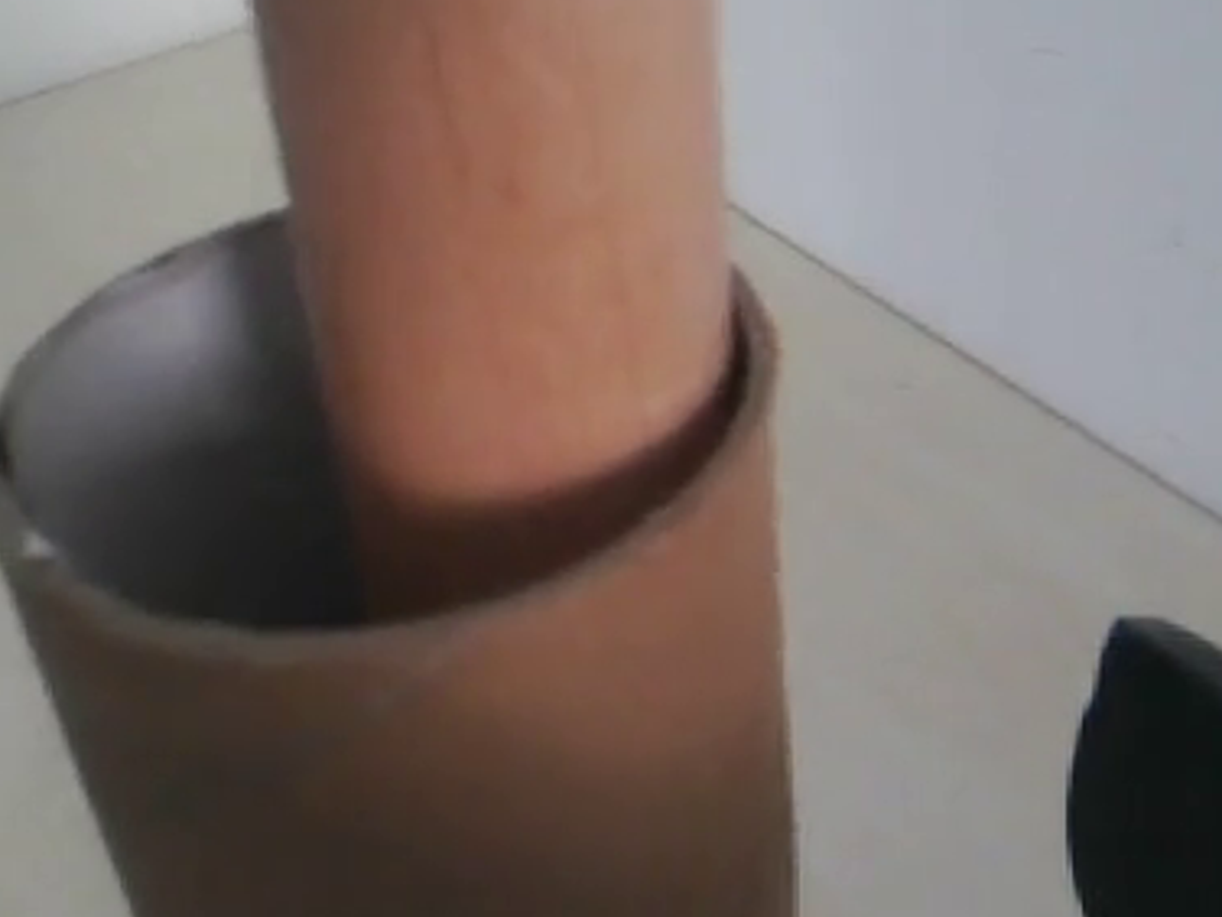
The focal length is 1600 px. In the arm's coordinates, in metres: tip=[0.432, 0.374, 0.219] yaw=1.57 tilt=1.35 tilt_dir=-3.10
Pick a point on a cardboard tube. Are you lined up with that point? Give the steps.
Cardboard tube: pixel (453, 866)
Where the gripper would land, going straight down: (446, 722)
Error right in the image ≈ 0.003 m
Error up in the image ≈ -0.027 m
Image right, in the arm's axes = (cos(yaw), sin(yaw)) = (cos(1.57), sin(1.57)) = (0.001, 1.000)
Image up, in the arm's axes = (-sin(yaw), cos(yaw)) = (-1.000, 0.001)
Move = error right × image right + error up × image up = 0.003 × (0.001, 1.000) + (-0.027) × (-1.000, 0.001) = (0.027, 0.003) m
New position = tip + move = (0.432, 0.374) + (0.027, 0.003) = (0.459, 0.377) m
Length of the move = √(0.027² + 0.003²) = 0.027 m
Lined up (within 0.02 m)? 0.027 ≥ 0.02, so no
